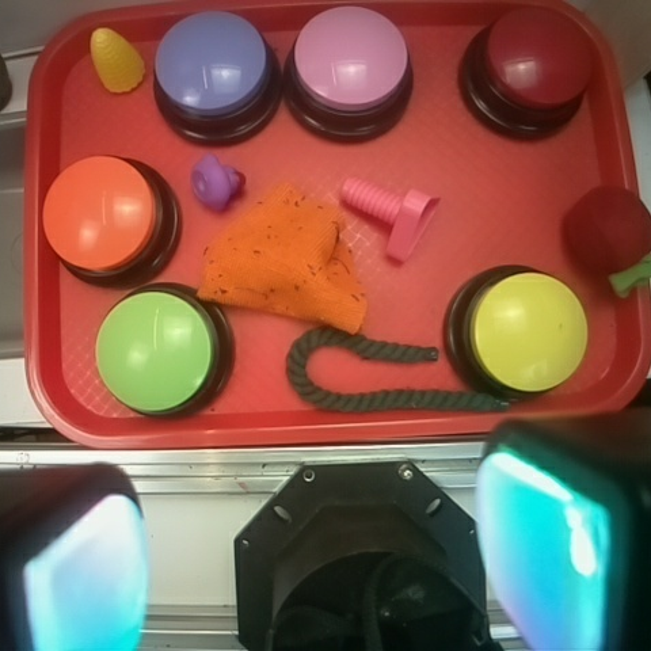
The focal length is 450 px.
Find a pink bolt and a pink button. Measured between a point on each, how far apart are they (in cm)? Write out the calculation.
Pink bolt: pixel (408, 213), depth ≈ 27.2 cm
Pink button: pixel (351, 50), depth ≈ 27.6 cm
Difference across the image ≈ 11.1 cm
Depth difference = 27.6 − 27.2 = 0.4 cm
Straight-line distance = √(difference across the image² + depth difference²) = √(11.1² + 0.4²) = 11.1 cm
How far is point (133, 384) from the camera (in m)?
0.26
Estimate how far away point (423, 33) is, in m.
0.31
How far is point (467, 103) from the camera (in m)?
0.30
